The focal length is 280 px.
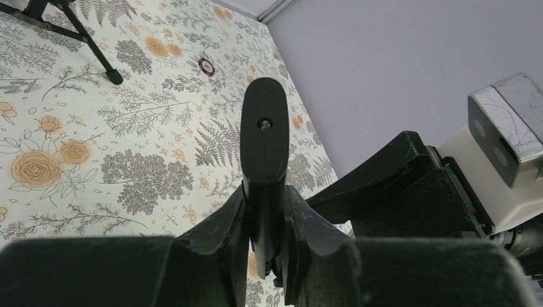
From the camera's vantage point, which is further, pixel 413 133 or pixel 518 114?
pixel 413 133

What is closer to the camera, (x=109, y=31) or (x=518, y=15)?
(x=109, y=31)

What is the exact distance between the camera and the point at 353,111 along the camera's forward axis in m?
0.839

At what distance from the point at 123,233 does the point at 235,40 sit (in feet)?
1.820

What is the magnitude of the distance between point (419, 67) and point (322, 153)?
35.4 centimetres

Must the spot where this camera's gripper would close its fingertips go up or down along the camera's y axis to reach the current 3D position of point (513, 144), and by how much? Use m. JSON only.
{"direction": "up", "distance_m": 0.024}

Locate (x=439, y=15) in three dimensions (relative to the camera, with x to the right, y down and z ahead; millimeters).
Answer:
(425, -359, 693)

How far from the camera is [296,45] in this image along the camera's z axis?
35.51 inches

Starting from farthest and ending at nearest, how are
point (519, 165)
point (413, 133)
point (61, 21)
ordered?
point (61, 21) > point (413, 133) > point (519, 165)

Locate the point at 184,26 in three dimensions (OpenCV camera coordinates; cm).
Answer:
(-18.3, -26.8, 56.4)

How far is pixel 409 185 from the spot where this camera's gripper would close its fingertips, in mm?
100

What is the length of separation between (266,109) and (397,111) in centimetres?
78.7

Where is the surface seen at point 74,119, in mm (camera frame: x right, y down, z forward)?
(-236, -44, 324)

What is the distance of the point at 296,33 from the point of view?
0.893 meters

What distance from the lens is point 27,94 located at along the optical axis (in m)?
0.297

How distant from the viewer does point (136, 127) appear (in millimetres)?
385

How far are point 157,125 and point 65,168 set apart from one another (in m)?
0.143

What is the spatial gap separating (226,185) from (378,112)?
1.758ft

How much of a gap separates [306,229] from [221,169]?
1.362 ft

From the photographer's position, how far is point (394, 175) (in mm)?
178

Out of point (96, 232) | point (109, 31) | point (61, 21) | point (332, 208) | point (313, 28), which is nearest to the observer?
point (332, 208)

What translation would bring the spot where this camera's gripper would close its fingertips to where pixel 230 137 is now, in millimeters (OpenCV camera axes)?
(-81, -55, 387)

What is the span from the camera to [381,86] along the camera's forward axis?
0.789m

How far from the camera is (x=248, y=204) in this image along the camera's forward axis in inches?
3.67

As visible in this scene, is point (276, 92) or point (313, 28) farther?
point (313, 28)

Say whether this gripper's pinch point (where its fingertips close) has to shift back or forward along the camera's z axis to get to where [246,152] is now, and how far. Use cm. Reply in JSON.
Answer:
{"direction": "back", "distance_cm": 6.9}

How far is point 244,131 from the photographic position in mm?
83
